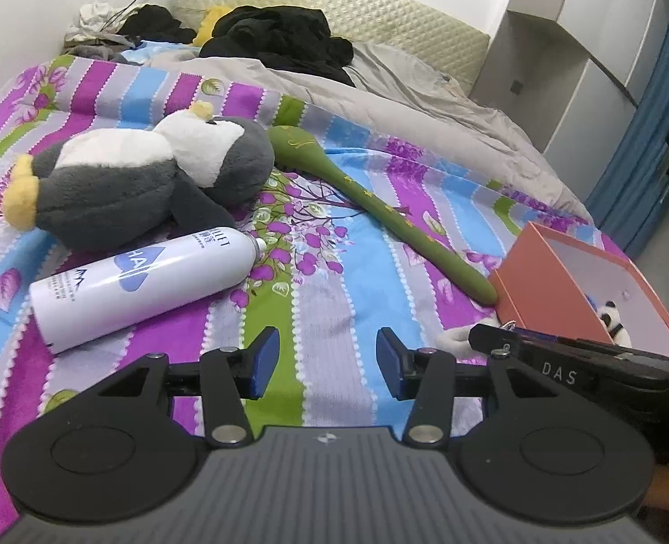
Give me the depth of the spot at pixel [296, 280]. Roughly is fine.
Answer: Roughly 35 centimeters from the viewpoint.
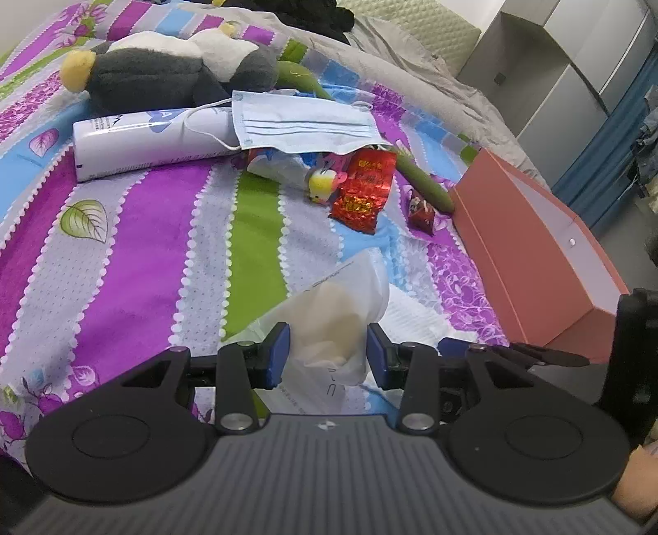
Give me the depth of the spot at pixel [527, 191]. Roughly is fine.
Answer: Roughly 47 centimeters from the viewpoint.
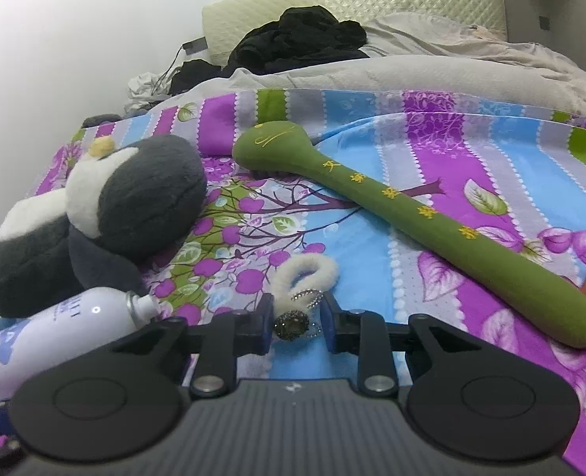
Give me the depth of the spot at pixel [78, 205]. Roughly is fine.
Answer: Roughly 21 centimeters from the viewpoint.
